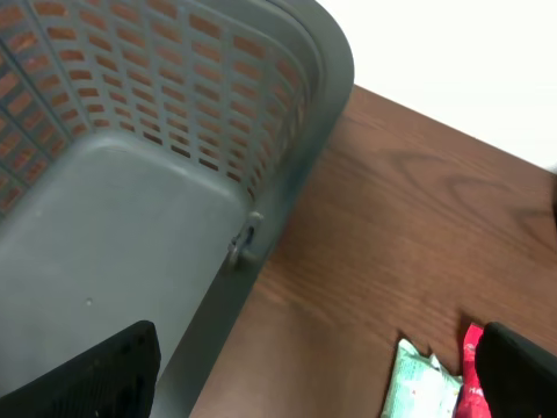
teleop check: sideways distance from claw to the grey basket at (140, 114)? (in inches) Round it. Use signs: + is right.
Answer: -8
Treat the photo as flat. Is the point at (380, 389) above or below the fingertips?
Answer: below
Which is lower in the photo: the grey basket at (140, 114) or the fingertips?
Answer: the fingertips
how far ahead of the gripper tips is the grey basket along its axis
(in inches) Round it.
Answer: 14
